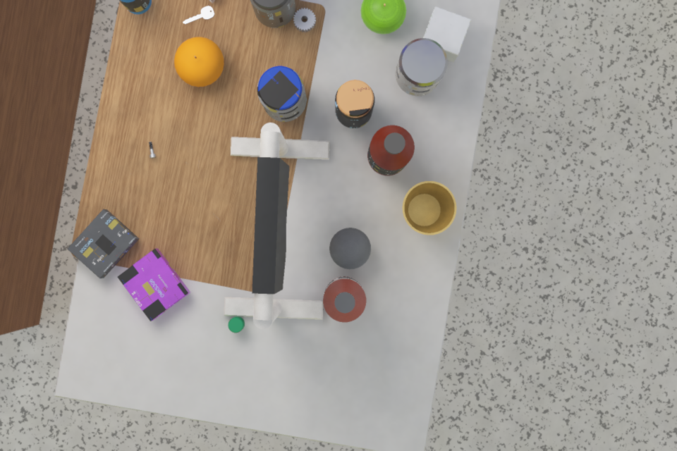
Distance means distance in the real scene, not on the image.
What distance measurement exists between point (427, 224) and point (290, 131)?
269 millimetres

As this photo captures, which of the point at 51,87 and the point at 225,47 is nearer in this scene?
the point at 225,47

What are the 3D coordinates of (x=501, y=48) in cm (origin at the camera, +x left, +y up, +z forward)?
(-41.7, 45.3, 252.5)

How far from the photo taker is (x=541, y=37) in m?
2.53

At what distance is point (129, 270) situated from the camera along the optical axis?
62.00 inches

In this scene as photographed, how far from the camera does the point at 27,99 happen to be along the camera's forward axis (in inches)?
84.01

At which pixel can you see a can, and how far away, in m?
[421,66], 1.498 m

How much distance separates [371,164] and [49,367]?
132.2 cm

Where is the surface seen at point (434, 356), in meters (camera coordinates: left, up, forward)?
(-0.156, -0.214, 1.600)

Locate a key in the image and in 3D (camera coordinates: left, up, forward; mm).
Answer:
(203, 14), at (220, 344, 1606)

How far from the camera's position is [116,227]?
5.167 feet

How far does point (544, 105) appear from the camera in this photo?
2.52 metres

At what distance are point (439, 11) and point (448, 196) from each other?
293 mm

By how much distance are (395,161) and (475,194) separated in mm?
1105

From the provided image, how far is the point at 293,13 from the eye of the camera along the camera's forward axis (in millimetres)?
1590

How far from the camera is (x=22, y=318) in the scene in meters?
2.37

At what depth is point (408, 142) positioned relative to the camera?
1447 mm
